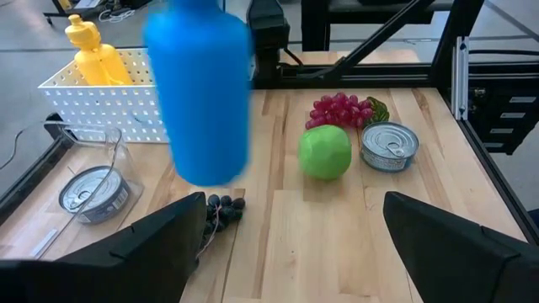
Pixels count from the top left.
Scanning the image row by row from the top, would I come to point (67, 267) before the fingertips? no
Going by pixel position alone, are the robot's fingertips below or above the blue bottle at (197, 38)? below
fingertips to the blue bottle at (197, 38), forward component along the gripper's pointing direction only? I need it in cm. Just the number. 7.4
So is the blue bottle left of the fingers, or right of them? left
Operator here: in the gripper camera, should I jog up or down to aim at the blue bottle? up
